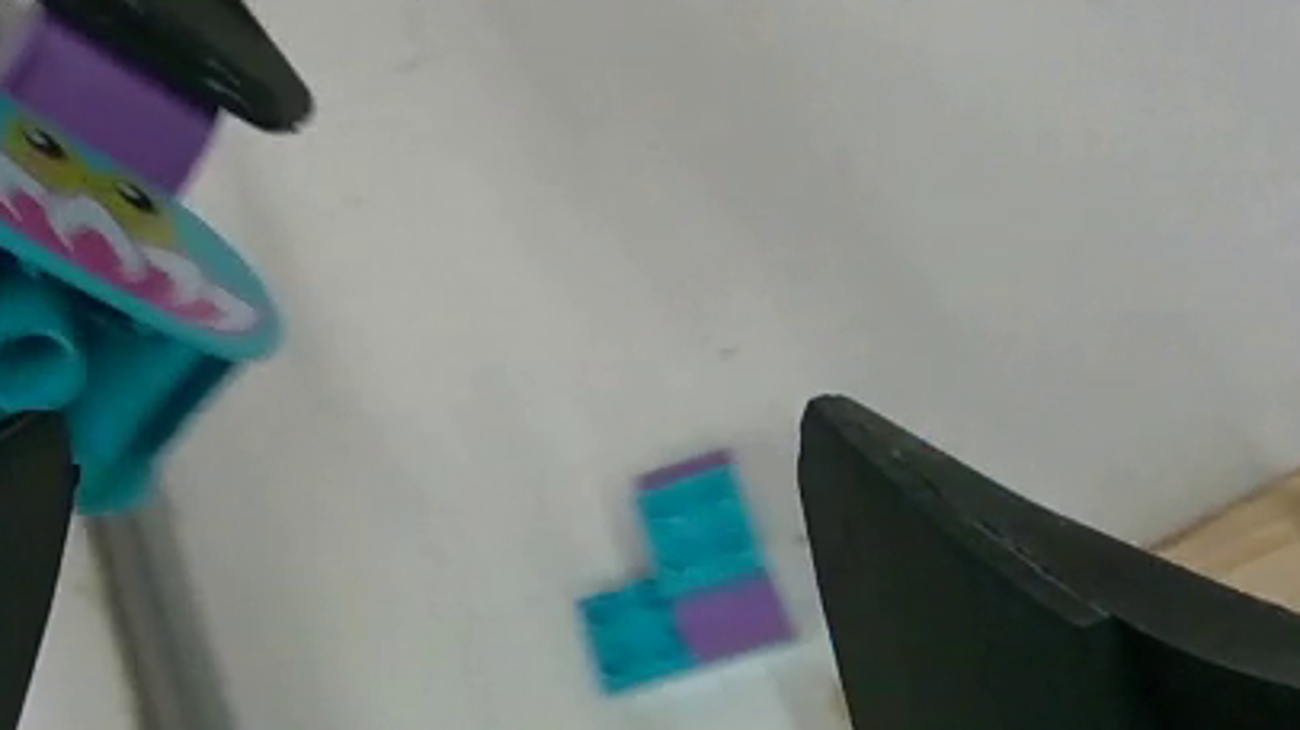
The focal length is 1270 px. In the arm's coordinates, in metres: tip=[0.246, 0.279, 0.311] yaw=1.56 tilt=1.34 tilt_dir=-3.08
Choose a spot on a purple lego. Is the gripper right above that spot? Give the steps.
Purple lego: pixel (62, 75)
Spot straight below the gripper: (736, 711)
Offset right in the picture ~ -0.055 m
Offset up in the picture ~ 0.056 m
Picture right, in the arm's axes = (cos(yaw), sin(yaw)) = (cos(1.56), sin(1.56)) = (0.011, 1.000)
Picture up, in the arm's axes = (-sin(yaw), cos(yaw)) = (-1.000, 0.011)
Move = offset right * picture right + offset up * picture up = -0.055 * (0.011, 1.000) + 0.056 * (-1.000, 0.011) = (-0.057, -0.054) m
New position = tip + move = (0.246, 0.279) + (-0.057, -0.054) = (0.189, 0.225) m
Length of the move = sqrt((-0.057)**2 + (-0.054)**2) = 0.079 m
Lined up (within 0.02 m)? 0.079 >= 0.02, so no
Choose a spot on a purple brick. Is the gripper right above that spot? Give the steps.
Purple brick: pixel (738, 619)
Spot straight below the gripper: (736, 711)
Offset right in the picture ~ 0.007 m
Offset up in the picture ~ 0.022 m
Picture right, in the arm's axes = (cos(yaw), sin(yaw)) = (cos(1.56), sin(1.56)) = (0.011, 1.000)
Picture up, in the arm's axes = (-sin(yaw), cos(yaw)) = (-1.000, 0.011)
Move = offset right * picture right + offset up * picture up = 0.007 * (0.011, 1.000) + 0.022 * (-1.000, 0.011) = (-0.022, 0.007) m
New position = tip + move = (0.246, 0.279) + (-0.022, 0.007) = (0.224, 0.286) m
Length of the move = sqrt((-0.022)**2 + 0.007**2) = 0.023 m
Lined up (within 0.02 m)? 0.023 >= 0.02, so no
